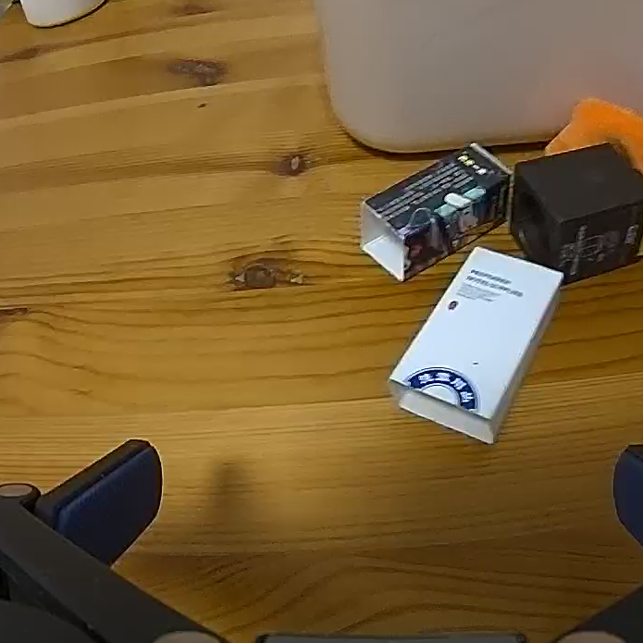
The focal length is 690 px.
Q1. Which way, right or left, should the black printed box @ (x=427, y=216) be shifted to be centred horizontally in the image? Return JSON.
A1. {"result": "left"}

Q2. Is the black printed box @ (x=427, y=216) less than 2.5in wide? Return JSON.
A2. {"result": true}

